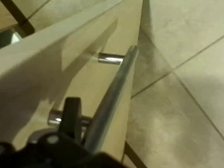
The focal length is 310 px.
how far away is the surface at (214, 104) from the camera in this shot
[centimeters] 84.1 cm.
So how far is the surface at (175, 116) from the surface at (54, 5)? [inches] 17.7 in.
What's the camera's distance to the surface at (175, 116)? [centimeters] 87.2 cm.
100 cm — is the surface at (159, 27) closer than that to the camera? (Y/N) Y.
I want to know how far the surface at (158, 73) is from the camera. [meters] 0.839 m.
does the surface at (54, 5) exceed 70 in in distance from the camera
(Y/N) N.
